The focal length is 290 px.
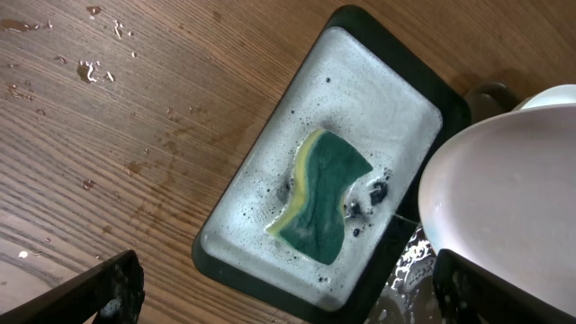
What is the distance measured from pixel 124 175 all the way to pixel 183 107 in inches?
3.07

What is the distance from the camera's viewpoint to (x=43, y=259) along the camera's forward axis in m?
0.241

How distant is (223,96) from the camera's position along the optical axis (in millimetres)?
272

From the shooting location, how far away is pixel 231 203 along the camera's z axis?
0.277 m

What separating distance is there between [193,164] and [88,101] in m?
0.099

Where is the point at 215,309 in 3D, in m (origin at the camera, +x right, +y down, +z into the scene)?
(-0.071, 0.142, 0.283)

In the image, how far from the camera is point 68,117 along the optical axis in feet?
0.785

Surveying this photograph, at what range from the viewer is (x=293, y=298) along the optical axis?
0.301m

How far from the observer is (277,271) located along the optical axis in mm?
291

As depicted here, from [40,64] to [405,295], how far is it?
421mm

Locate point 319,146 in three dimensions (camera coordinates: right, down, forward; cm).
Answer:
(2.8, -1.5, 26.5)

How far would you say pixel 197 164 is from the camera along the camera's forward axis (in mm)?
270

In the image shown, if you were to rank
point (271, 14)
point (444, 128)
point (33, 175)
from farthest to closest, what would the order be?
point (444, 128) → point (271, 14) → point (33, 175)

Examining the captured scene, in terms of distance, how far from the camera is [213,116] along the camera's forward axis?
0.271 metres

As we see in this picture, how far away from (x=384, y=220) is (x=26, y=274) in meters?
0.335

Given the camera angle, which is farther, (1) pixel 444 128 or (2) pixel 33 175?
(1) pixel 444 128

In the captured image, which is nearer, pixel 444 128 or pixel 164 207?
pixel 164 207
